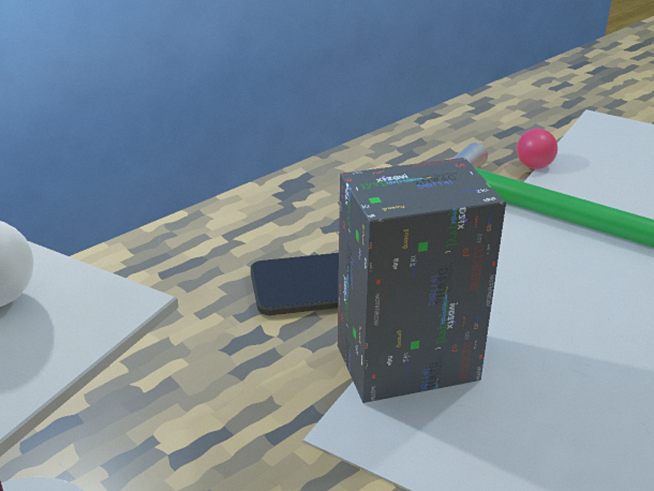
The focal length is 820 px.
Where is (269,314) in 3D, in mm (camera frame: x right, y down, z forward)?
(-46, 56, 664)

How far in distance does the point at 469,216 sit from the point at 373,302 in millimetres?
83

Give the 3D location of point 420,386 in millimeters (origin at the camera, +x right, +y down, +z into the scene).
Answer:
(67, 101, 588)

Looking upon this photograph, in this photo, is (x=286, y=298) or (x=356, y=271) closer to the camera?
(x=356, y=271)

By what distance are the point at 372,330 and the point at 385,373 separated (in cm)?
4.2

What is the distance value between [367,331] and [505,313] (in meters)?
0.172

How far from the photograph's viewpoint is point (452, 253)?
1.738 ft

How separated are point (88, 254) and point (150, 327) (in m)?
0.375

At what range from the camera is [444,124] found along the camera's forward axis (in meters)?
0.980

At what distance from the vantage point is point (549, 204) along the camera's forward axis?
0.783 metres

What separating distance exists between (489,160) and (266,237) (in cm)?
28.4

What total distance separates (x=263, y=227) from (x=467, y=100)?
0.391m

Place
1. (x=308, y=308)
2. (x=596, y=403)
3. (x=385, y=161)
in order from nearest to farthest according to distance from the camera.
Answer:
(x=596, y=403)
(x=308, y=308)
(x=385, y=161)

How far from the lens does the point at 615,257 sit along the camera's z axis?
73.9 centimetres

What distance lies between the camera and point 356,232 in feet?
1.744

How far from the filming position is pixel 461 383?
0.597 metres

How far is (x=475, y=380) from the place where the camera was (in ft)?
1.967

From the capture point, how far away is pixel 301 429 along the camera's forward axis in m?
0.564

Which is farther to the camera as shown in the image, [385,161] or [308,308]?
[385,161]

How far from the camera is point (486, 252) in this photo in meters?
0.537

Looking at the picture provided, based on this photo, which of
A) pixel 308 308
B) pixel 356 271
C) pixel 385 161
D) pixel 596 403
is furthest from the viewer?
pixel 385 161

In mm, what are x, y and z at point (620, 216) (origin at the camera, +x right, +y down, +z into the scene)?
(269, -27, 753)

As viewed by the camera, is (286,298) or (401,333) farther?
(286,298)
